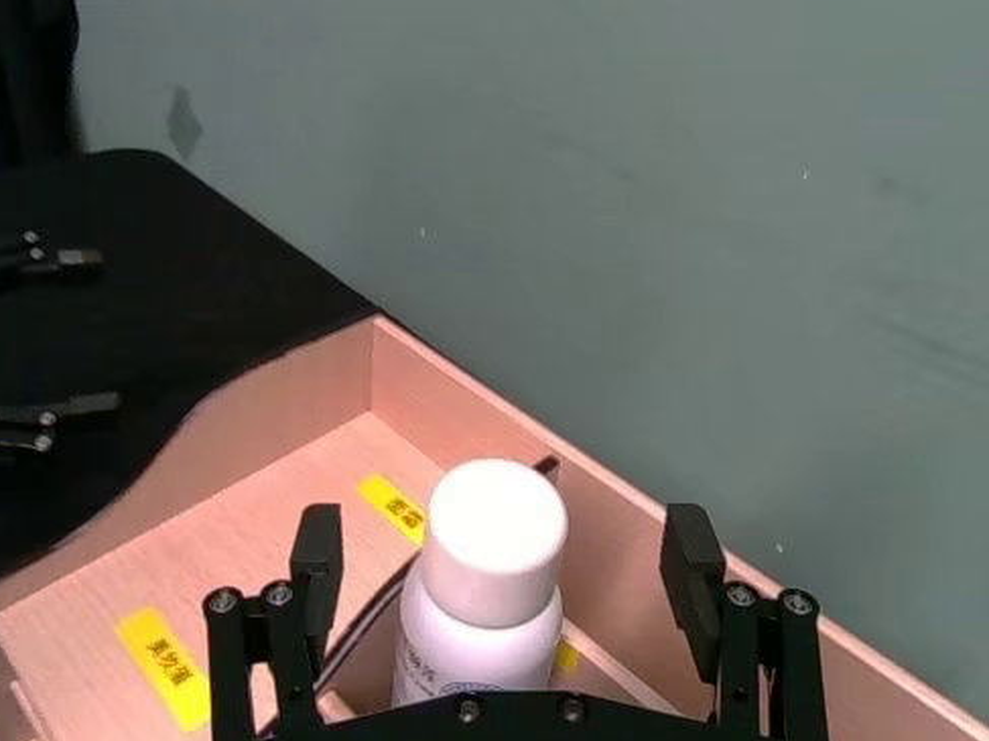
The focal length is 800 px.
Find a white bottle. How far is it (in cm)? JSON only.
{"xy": [482, 599], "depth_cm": 19.0}
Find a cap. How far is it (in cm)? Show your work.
Position in the image: (496, 518)
Opposite edges: (476, 623), (509, 462)
Size in the image = sqrt((509 - 476)**2 + (623 - 462)**2) = 164 px
Actual size ~ 4.0 cm
Distance = focal length * actual size / size in the image = 800 * 4.0 / 164 = 19.5 cm
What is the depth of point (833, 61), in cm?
32.6
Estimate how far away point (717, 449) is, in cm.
43.1
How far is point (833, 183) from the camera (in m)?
0.342
